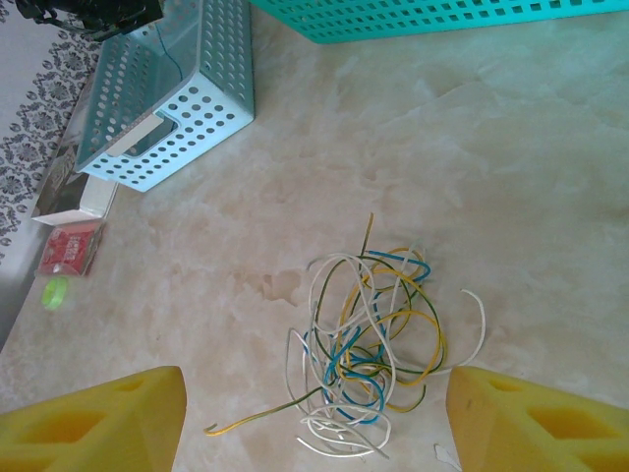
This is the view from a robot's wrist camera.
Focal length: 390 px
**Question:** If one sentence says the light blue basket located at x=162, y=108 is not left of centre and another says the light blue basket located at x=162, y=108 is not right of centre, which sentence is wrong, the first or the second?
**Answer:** The first.

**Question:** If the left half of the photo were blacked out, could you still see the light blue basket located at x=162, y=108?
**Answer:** No.

